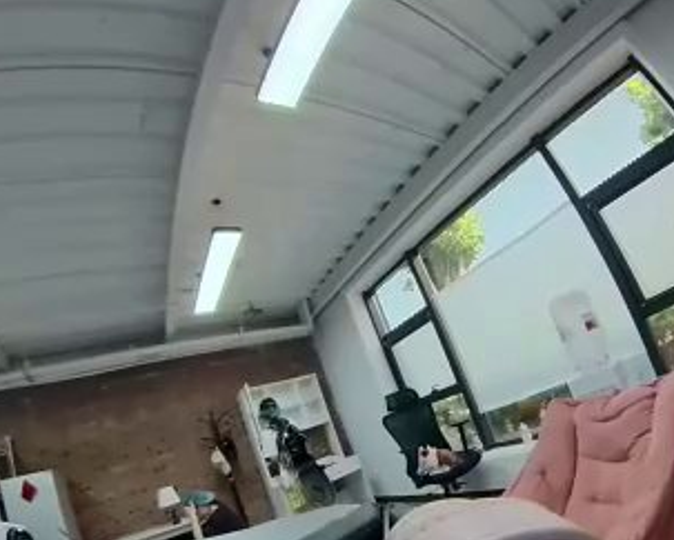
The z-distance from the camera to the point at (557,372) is 2.3 metres.
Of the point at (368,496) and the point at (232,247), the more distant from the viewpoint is the point at (368,496).
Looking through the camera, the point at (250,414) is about 3.7 metres away.
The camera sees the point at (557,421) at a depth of 1.1 metres.
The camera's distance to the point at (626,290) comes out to 1.8 metres.
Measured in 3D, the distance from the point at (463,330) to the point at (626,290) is 1.6 metres.
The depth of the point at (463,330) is 3.1 metres.
